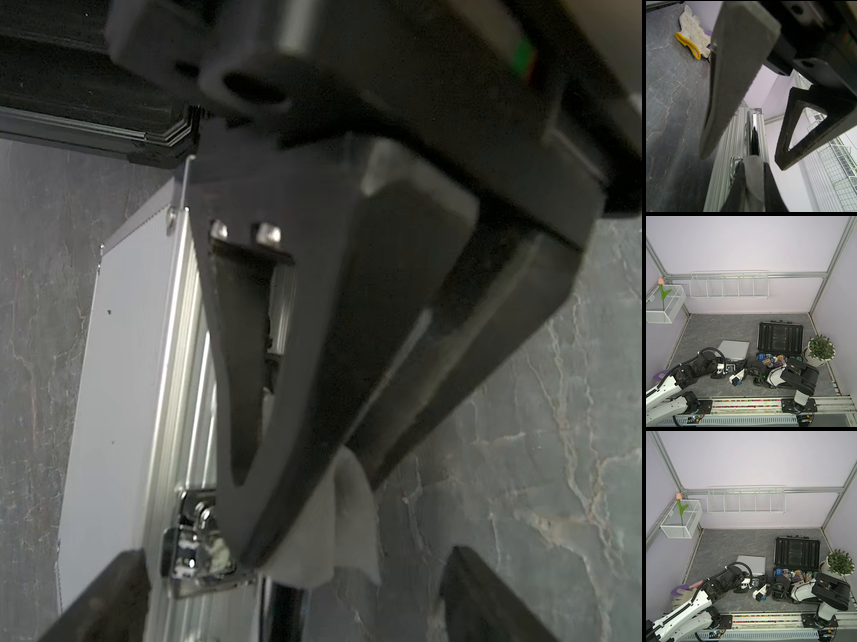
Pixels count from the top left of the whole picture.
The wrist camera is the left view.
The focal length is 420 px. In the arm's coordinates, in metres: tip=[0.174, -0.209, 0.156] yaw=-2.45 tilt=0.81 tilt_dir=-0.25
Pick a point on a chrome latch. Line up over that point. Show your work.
Chrome latch: pixel (194, 549)
Going straight down, the gripper lands at: (287, 573)
Error right in the image ≈ -0.026 m
Error up in the image ≈ 0.002 m
Image right, in the arm's axes = (cos(yaw), sin(yaw)) = (cos(-2.45), sin(-2.45)) = (-0.770, -0.638)
Image up, in the arm's axes = (-sin(yaw), cos(yaw)) = (0.638, -0.770)
Move = error right × image right + error up × image up = -0.026 × (-0.770, -0.638) + 0.002 × (0.638, -0.770) = (0.021, 0.015) m
New position = tip + move = (0.174, -0.209) + (0.021, 0.015) = (0.195, -0.194) m
Length of the move = √(0.021² + 0.015²) = 0.026 m
Lined up before the move (within 0.02 m)? 0.026 ≥ 0.02, so no
